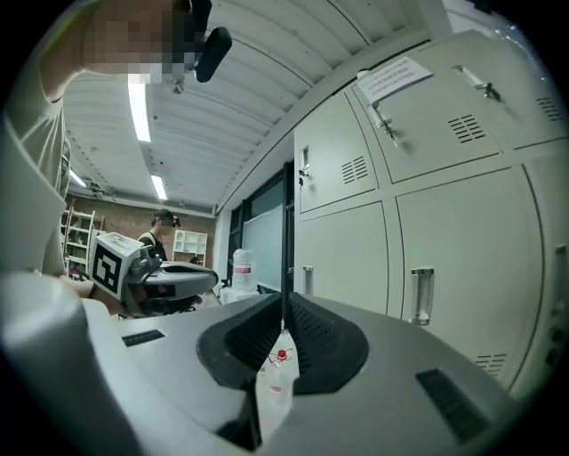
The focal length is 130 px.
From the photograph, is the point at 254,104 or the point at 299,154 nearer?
the point at 299,154

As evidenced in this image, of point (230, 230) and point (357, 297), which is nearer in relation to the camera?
point (357, 297)

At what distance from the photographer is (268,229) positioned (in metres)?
2.198

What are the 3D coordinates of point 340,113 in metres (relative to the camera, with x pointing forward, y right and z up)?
(0.362, 0.197, 0.400)

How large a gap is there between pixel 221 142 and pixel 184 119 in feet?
2.135

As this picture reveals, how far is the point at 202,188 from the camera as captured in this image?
3.124 metres

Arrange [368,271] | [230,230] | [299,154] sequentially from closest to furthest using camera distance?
1. [368,271]
2. [299,154]
3. [230,230]

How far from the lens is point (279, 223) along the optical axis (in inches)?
76.58

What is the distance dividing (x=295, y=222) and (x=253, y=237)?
7.250 ft

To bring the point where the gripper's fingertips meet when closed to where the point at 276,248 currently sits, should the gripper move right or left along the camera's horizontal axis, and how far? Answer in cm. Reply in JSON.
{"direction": "left", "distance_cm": 10.9}

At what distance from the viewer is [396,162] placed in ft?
0.762

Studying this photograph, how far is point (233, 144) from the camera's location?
184.7cm

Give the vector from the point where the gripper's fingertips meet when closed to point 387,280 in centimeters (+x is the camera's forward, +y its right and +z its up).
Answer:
(12.1, 21.9, -5.2)

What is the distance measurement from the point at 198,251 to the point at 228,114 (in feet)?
12.930

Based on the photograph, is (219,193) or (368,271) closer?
(368,271)

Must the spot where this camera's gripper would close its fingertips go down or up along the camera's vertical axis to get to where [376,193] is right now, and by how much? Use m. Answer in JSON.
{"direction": "up", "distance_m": 0.134}

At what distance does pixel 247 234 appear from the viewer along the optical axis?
9.418 ft

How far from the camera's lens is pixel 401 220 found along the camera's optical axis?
22.1cm

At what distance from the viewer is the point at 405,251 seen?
8.19 inches

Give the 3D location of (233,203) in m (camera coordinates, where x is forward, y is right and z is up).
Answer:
(3.499, -1.375, 0.695)

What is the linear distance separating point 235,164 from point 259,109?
1225 millimetres

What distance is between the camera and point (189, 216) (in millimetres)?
3944

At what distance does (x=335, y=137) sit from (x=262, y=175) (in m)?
2.051

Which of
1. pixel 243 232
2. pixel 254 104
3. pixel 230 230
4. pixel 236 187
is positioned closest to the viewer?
pixel 254 104

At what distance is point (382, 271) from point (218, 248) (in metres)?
4.074

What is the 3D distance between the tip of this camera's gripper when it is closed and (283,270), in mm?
1517

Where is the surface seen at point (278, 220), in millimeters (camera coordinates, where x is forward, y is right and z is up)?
(1979, -78, 128)
